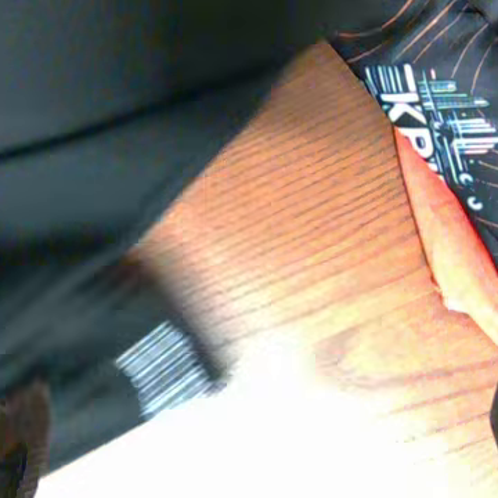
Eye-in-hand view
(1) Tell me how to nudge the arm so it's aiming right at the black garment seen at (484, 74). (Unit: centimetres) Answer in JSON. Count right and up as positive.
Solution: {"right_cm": 9.9, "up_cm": 5.8}
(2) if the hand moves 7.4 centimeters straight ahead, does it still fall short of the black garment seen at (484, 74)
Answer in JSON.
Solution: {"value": true}
